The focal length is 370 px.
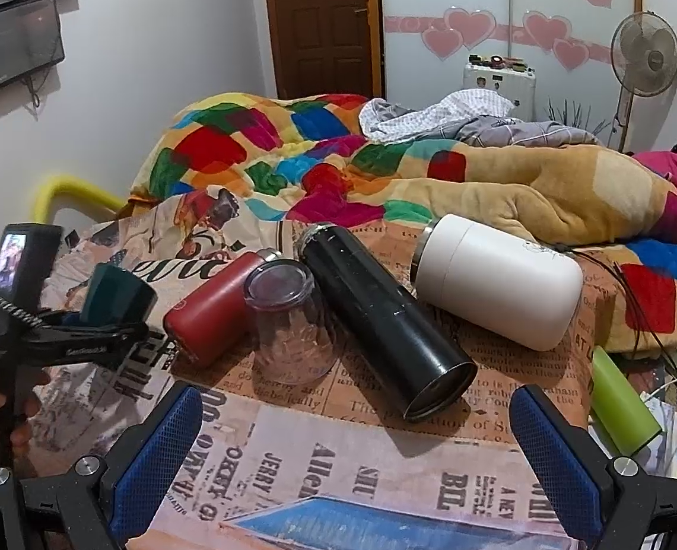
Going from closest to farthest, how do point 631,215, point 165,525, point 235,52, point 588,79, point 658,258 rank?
point 165,525 → point 658,258 → point 631,215 → point 588,79 → point 235,52

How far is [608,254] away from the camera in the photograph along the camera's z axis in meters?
0.487

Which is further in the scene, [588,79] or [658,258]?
[588,79]

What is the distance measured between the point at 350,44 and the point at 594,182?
238.7cm

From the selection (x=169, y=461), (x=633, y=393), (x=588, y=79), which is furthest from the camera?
(x=588, y=79)

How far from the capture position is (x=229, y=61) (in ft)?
7.011

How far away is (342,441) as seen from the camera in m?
0.253

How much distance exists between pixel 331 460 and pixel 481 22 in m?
2.139

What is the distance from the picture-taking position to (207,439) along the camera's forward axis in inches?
10.34

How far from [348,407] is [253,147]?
729mm

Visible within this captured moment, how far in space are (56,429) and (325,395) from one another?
0.939 ft

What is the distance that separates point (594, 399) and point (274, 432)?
0.404 metres

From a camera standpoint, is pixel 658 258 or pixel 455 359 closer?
pixel 455 359

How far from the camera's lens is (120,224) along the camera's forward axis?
771 mm

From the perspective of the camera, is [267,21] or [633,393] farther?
[267,21]

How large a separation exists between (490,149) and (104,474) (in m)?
0.777

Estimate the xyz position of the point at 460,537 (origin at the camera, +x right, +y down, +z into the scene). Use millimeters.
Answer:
(79, 172, 186)

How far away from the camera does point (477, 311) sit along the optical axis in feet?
0.925

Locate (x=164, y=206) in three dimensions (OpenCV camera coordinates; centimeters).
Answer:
(-36.8, -14.7, 70.8)

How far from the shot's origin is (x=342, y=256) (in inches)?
12.46

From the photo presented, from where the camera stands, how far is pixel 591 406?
0.384 meters

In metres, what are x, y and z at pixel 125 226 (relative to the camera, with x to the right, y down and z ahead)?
(-0.504, -0.116, 0.761)

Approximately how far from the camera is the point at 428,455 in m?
0.236
